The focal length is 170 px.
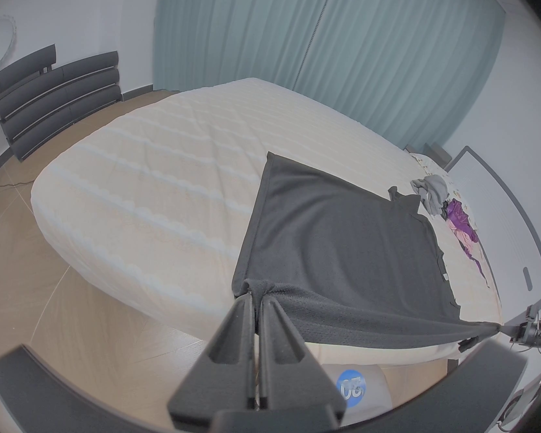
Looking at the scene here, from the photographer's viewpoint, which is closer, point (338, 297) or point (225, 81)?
point (338, 297)

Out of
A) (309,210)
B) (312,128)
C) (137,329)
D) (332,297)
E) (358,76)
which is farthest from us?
(358,76)

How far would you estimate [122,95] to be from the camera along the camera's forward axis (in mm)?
1120

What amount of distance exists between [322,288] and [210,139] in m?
0.371

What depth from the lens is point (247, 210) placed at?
26.6 centimetres

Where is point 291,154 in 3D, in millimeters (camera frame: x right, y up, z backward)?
(56, 159, -420)

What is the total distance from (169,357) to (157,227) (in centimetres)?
49.7

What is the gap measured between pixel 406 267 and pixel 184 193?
464 mm

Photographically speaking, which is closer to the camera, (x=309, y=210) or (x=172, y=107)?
(x=309, y=210)

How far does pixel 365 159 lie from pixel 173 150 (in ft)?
2.197

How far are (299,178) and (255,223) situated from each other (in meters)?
0.162

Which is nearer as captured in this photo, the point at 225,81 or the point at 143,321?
the point at 143,321

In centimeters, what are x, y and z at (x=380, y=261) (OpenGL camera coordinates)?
(21.4, -8.6, -29.1)

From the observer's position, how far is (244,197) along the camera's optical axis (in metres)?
0.280

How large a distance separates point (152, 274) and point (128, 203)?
0.117 m

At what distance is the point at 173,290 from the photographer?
6.62 inches

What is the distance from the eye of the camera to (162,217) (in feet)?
0.678

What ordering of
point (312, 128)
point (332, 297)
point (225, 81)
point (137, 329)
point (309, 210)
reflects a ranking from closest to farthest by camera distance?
point (332, 297), point (309, 210), point (137, 329), point (312, 128), point (225, 81)

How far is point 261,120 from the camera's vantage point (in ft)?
1.667

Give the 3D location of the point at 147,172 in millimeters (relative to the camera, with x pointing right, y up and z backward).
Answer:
(-209, 76, -241)

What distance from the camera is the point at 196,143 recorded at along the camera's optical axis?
0.329 meters

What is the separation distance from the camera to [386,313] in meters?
0.207

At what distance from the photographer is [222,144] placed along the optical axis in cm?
35.4
